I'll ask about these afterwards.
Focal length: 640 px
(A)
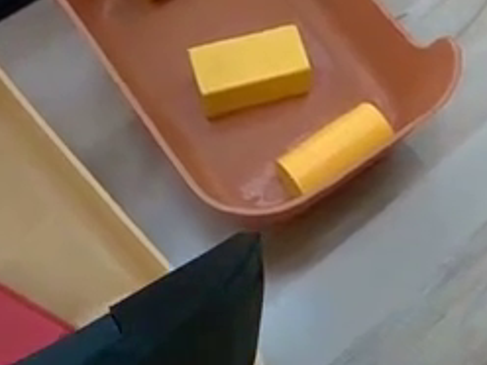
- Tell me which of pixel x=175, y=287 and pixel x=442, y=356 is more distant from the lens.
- Pixel x=442, y=356.
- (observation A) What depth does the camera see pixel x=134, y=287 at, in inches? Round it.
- 13 inches.
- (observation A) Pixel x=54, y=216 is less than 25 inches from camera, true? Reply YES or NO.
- YES.
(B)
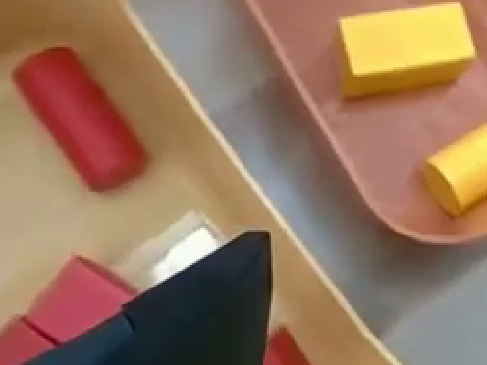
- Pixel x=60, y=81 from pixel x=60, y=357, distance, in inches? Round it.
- 9 inches.
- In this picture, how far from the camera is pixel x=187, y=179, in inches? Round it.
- 12 inches.
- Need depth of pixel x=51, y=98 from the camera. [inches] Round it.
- 11 inches.
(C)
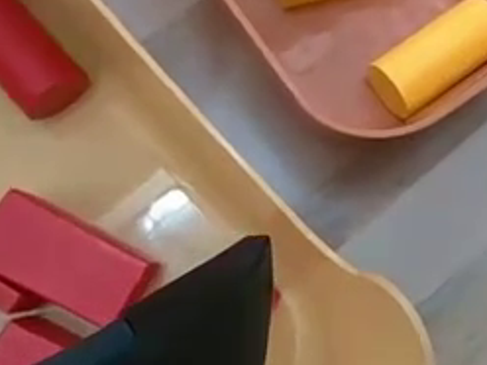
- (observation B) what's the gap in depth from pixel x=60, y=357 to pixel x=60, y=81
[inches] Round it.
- 8 inches.
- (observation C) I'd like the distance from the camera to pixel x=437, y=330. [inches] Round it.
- 11 inches.
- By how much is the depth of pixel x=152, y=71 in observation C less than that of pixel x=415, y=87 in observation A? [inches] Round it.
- 4 inches.
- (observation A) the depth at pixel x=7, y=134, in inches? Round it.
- 14 inches.
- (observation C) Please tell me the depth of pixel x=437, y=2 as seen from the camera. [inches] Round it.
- 12 inches.
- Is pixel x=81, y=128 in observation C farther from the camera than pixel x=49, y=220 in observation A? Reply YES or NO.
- NO.
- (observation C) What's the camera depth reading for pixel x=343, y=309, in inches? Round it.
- 9 inches.
